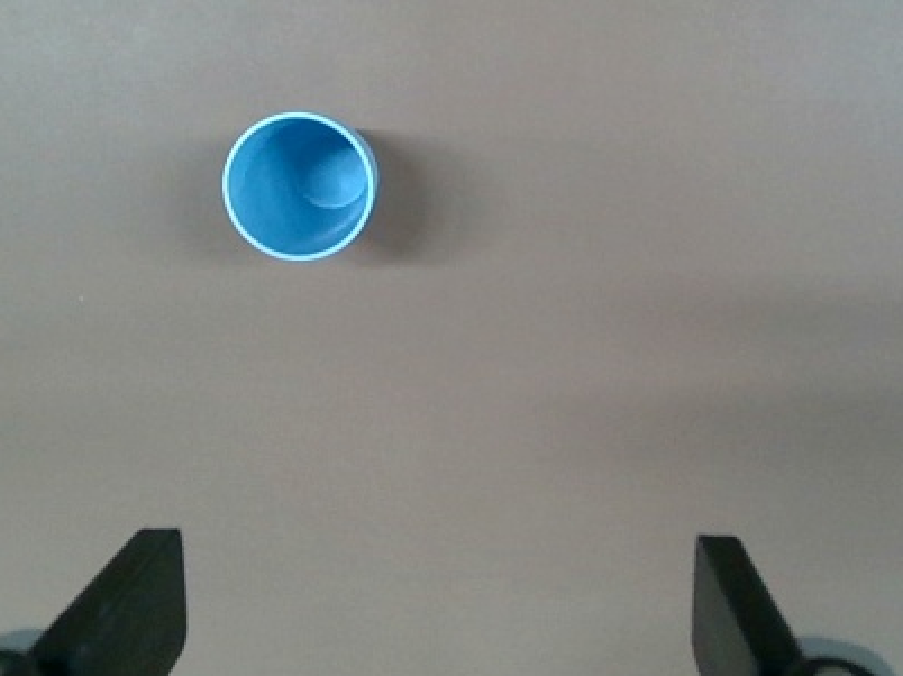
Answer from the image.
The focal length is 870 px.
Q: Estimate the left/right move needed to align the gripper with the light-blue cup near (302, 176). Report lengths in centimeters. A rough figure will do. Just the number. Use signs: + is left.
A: 12
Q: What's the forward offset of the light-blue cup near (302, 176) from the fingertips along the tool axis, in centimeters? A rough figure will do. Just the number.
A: 41
